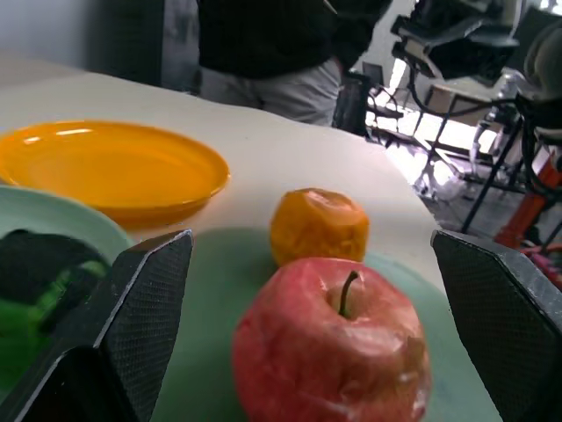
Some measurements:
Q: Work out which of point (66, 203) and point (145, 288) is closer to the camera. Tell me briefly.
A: Comparing how far point (66, 203) and point (145, 288) are from the camera, the nearer is point (145, 288).
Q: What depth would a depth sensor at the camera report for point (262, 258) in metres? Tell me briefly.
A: In camera coordinates, point (262, 258) has a depth of 0.259 metres.
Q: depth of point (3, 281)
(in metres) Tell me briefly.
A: In camera coordinates, point (3, 281) has a depth of 0.130 metres.
